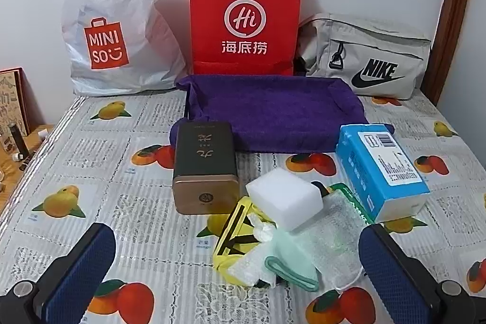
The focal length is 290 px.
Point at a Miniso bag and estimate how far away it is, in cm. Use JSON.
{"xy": [123, 47], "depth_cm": 50.4}
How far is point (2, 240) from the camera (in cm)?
29.2
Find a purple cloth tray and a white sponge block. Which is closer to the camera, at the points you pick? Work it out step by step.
Purple cloth tray: pixel (272, 114), depth ≈ 56.2 cm
White sponge block: pixel (288, 199), depth ≈ 28.9 cm
Depths: 28.9 < 56.2
Closer: white sponge block
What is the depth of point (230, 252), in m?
0.310
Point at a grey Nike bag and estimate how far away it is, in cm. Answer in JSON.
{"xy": [380, 58], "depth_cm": 60.0}
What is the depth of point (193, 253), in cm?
32.4
